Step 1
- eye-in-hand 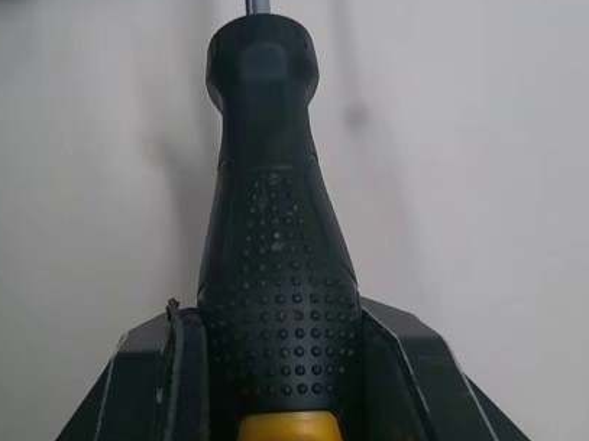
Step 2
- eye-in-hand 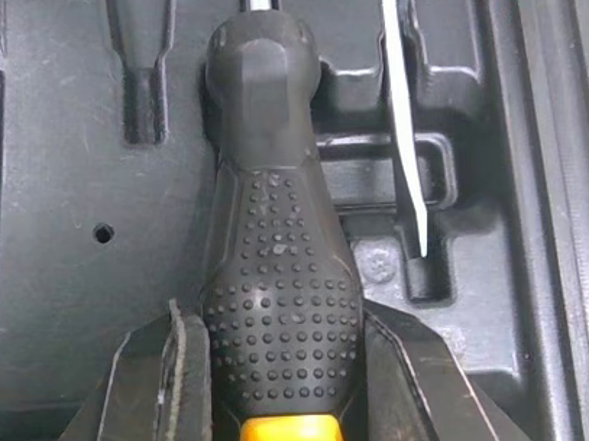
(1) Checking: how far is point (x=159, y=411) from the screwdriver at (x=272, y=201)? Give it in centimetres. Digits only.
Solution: 3.5
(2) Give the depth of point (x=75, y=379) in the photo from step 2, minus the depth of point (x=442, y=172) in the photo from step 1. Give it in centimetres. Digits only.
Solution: -4.3
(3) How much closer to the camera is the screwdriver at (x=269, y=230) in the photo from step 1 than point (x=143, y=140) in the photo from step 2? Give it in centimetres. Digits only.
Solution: 3.3
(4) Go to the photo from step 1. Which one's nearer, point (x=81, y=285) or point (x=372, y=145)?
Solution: point (x=81, y=285)
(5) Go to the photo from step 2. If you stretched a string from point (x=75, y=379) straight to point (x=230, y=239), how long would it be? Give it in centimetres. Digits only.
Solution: 4.5
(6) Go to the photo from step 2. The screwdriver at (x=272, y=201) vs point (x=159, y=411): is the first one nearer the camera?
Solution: no
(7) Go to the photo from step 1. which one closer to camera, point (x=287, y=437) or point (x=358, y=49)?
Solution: point (x=287, y=437)
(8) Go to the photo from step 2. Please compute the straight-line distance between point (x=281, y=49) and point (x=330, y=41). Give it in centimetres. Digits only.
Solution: 3.6
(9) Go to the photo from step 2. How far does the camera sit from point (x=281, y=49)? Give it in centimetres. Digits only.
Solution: 9.0
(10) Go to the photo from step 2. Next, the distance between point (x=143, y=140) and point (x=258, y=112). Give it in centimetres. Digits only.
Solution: 3.7
